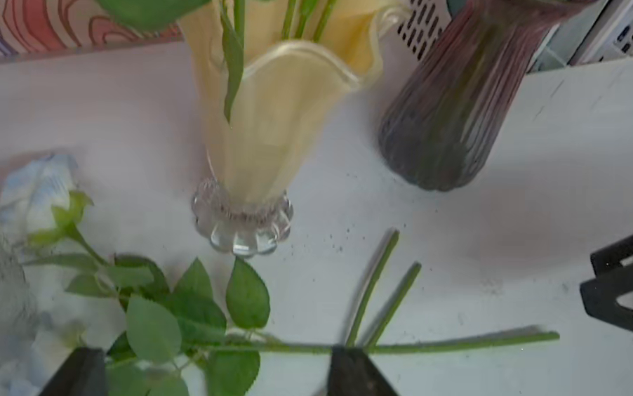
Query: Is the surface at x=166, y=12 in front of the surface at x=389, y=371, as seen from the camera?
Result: Yes.
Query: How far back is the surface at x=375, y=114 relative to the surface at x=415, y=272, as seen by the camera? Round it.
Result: My estimate is 4 in.
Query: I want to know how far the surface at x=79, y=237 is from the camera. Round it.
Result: 14 in, roughly.
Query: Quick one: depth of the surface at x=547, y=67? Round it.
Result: It's roughly 21 in from the lens.
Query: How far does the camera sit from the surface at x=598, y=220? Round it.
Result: Looks like 21 in.
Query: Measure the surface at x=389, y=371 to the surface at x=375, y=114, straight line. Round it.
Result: approx 10 in
